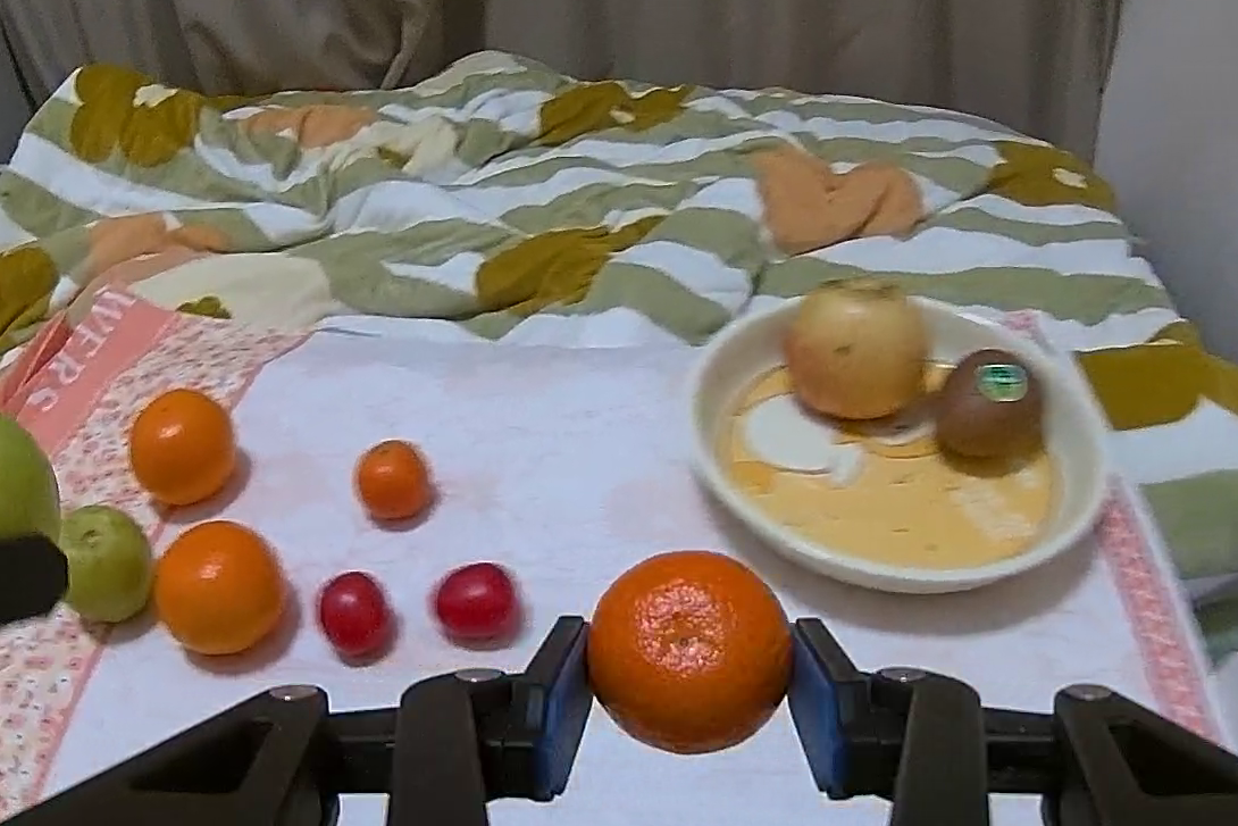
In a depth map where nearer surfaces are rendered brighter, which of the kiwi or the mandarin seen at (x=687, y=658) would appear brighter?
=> The mandarin
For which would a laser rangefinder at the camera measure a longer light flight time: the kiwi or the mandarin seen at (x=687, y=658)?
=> The kiwi
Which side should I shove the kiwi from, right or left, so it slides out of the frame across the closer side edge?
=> Left
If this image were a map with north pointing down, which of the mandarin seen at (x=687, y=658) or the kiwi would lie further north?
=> The mandarin
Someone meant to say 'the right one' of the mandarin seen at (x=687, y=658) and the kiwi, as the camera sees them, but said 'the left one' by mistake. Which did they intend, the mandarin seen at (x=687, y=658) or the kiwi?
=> The kiwi
